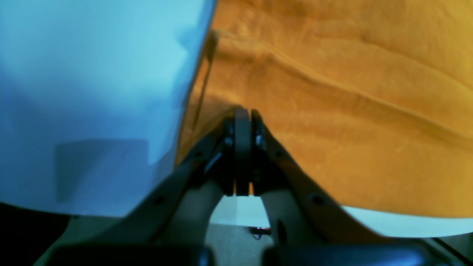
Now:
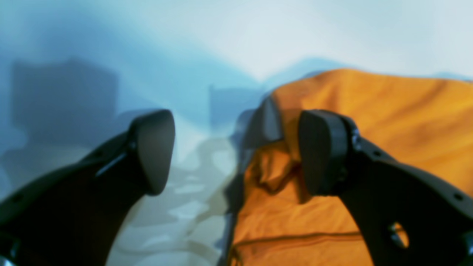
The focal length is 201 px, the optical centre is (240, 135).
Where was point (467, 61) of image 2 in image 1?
out of view
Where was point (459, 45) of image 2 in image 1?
out of view
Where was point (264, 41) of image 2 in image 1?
out of view
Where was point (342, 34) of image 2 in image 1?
out of view
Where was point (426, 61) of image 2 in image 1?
out of view
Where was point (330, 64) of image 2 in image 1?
out of view
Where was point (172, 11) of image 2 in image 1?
out of view
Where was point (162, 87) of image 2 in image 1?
out of view
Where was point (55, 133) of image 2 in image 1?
out of view
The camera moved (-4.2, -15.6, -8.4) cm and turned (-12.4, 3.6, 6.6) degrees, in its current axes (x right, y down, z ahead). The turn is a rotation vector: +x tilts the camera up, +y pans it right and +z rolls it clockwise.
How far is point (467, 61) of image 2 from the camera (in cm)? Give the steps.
In image 1: out of view, so can't triangulate
Depth ≈ 16.3 cm
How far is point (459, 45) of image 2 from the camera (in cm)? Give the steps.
In image 1: out of view, so can't triangulate
Depth ≈ 15.8 cm
